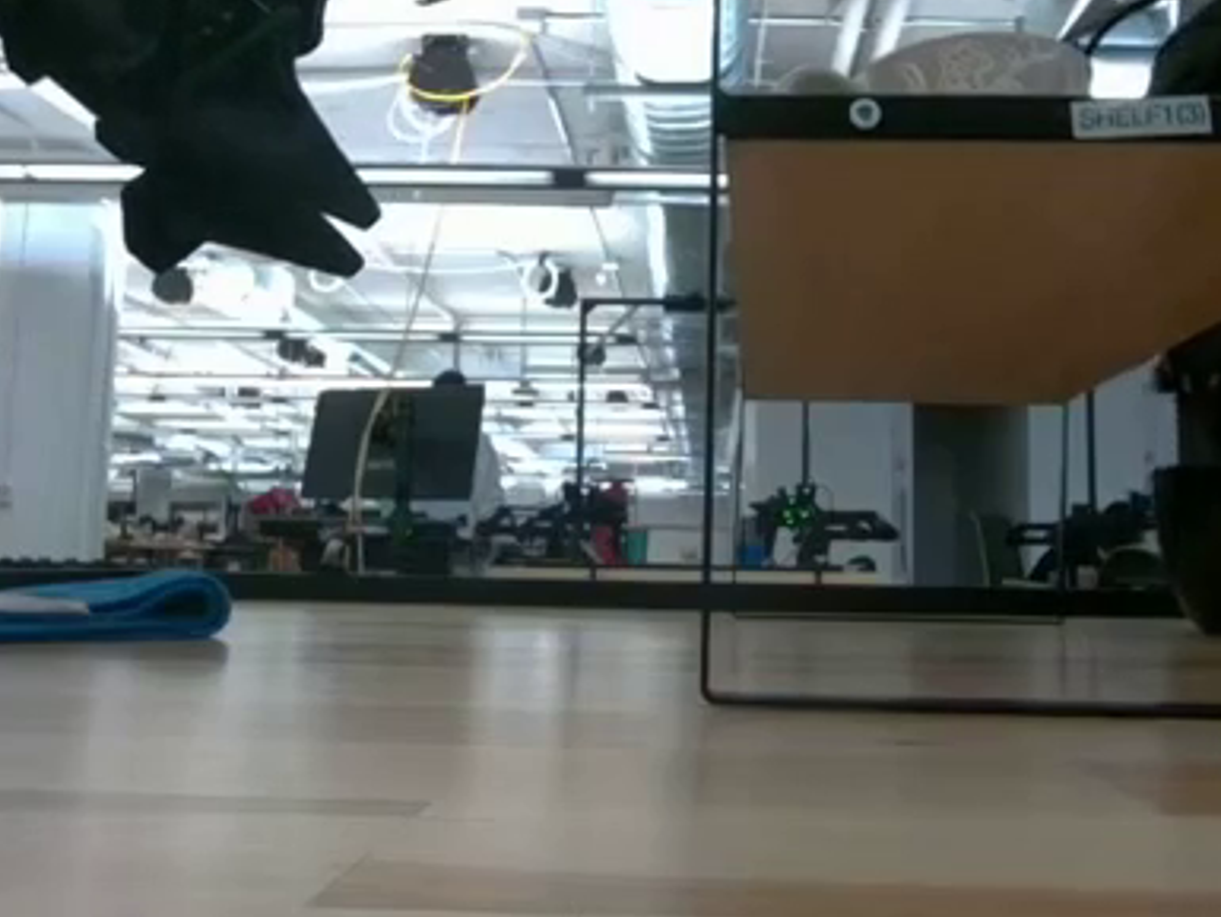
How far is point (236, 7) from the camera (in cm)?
36.5
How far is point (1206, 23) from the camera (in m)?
0.586
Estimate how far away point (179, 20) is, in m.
0.359
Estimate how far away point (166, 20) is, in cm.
32.5
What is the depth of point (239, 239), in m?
0.419
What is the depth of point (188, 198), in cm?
41.4
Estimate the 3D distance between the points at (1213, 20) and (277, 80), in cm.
50.0
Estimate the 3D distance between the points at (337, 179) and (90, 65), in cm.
8.9
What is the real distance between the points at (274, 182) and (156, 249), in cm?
9.8
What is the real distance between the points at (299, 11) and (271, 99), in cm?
7.5
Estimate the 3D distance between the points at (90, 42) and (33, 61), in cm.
3.2
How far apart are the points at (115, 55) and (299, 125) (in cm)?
6.5
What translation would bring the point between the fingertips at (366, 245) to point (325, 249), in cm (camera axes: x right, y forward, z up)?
-2.0, 1.1, 0.1
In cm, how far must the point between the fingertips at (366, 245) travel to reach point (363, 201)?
2.4
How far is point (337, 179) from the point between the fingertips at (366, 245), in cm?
3.2
